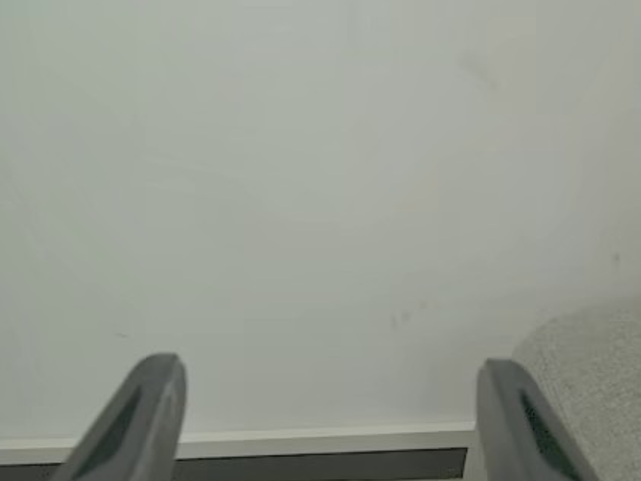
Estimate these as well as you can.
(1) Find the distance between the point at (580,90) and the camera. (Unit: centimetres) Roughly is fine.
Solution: Close to 63 centimetres.
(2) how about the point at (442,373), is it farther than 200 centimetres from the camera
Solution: no
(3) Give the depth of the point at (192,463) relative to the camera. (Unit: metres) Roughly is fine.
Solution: The camera is 0.80 metres from the point at (192,463).
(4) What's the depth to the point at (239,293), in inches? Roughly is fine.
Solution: The point at (239,293) sits about 28 inches away.
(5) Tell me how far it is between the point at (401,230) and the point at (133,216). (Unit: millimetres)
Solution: Estimated: 248 millimetres.
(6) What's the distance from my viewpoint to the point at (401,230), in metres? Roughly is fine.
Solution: It's about 0.69 metres away.
